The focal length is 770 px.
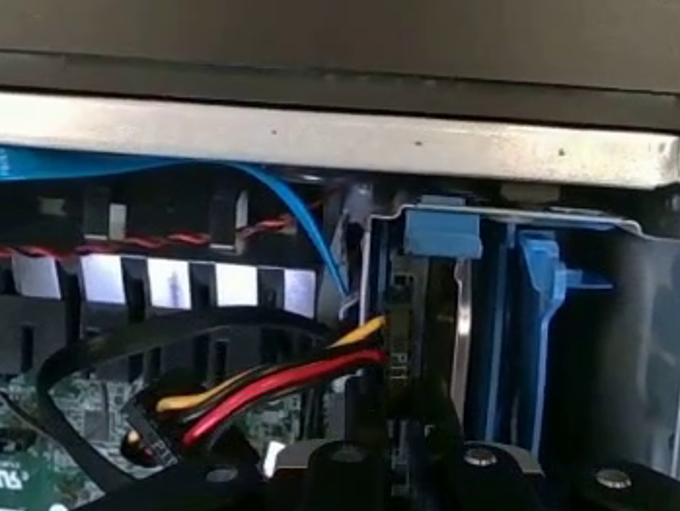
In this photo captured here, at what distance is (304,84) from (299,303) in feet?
0.32

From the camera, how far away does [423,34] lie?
144mm

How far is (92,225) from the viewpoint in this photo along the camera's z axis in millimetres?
219

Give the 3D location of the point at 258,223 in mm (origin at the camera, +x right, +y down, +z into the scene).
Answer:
(-24, -9, 221)

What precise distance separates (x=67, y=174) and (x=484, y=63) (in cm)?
9.1

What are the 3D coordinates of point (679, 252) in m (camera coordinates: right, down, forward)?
(0.074, -0.001, 0.168)

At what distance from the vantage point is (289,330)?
231 mm

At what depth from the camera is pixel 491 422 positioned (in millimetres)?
214

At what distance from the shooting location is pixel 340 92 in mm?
148

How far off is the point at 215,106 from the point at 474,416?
4.58 inches

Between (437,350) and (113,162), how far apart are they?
0.275ft

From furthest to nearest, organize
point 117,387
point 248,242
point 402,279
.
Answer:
point 117,387
point 248,242
point 402,279

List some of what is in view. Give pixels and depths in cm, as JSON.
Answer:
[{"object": "blue ribbon", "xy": [67, 164], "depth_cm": 16.4}]

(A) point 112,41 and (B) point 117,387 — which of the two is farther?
(B) point 117,387

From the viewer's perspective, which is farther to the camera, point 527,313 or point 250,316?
point 250,316

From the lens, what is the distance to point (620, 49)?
5.64 inches

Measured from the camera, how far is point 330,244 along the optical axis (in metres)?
0.22

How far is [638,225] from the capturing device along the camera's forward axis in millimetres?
167
